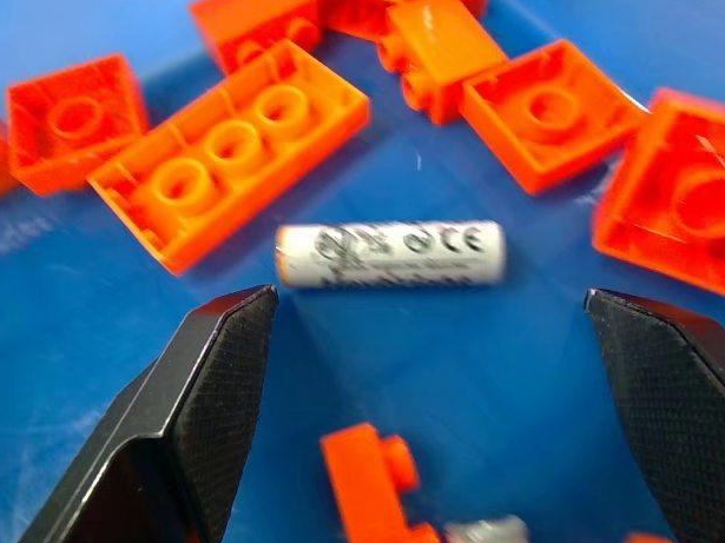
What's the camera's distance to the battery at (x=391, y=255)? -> 10.0 centimeters
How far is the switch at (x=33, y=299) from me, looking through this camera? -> I don't see a switch.
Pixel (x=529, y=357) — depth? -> 10.0 centimeters
